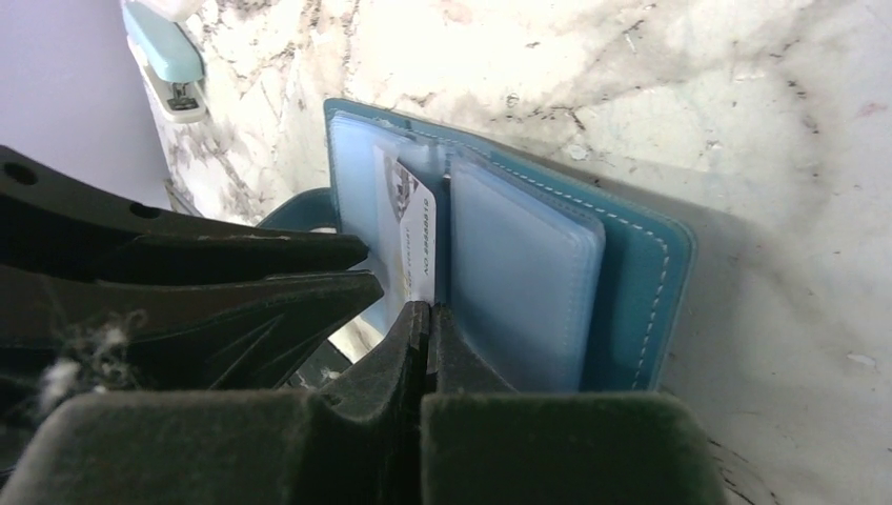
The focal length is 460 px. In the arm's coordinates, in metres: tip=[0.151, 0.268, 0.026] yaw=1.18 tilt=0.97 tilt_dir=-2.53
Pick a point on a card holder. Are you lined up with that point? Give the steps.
Card holder: pixel (648, 241)
Spot straight below the gripper: (470, 297)
Error right in the image: about 0.067 m
Error up in the image: about 0.046 m
Image right, in the arm's axes = (cos(yaw), sin(yaw)) = (cos(1.18), sin(1.18)) = (0.381, 0.925)
Image up, in the arm's axes = (-sin(yaw), cos(yaw)) = (-0.925, 0.381)
Move = error right * image right + error up * image up = 0.067 * (0.381, 0.925) + 0.046 * (-0.925, 0.381) = (-0.017, 0.080) m
Goal = tip + move = (0.151, 0.268) + (-0.017, 0.080) = (0.134, 0.348) m
Distance to move = sqrt((-0.017)^2 + 0.080^2) = 0.082 m
Lined up (within 0.02 m)? 0.082 >= 0.02, so no
